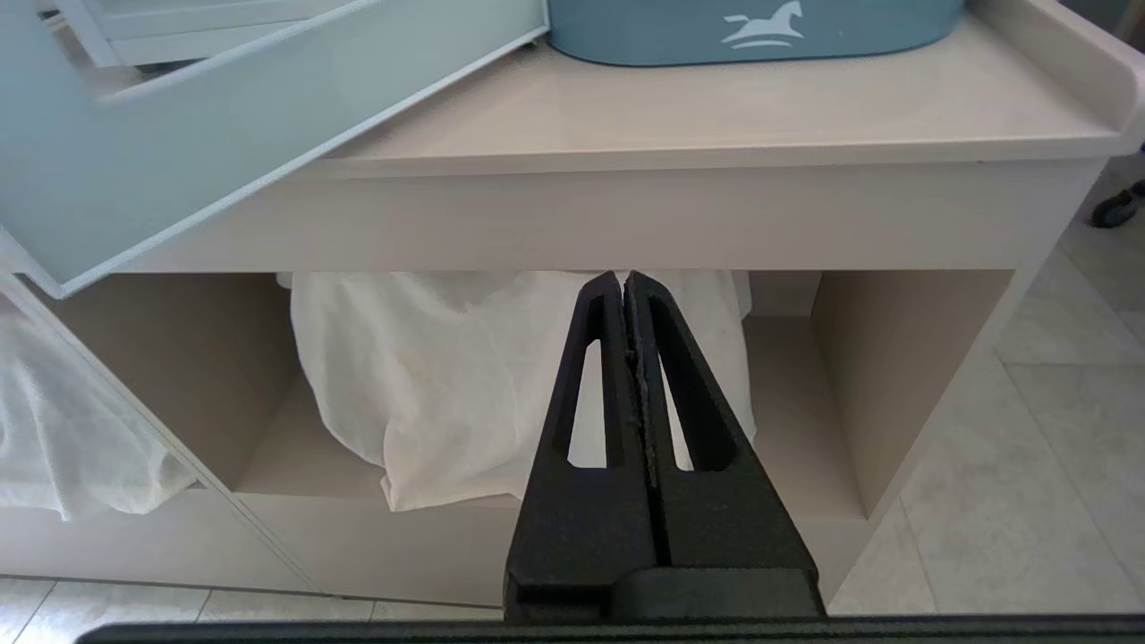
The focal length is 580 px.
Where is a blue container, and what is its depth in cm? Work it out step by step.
Position in the image: (618, 32)
Edges: (551, 33), (950, 33)
Apparent size = 950 − 551 = 399 px
True size ≈ 30.0 cm
Distance = focal length × true size ÷ apparent size = 580 × 30.0 ÷ 399 = 43.6 cm
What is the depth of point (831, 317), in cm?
81.2
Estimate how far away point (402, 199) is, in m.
0.397
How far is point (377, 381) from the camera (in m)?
0.706
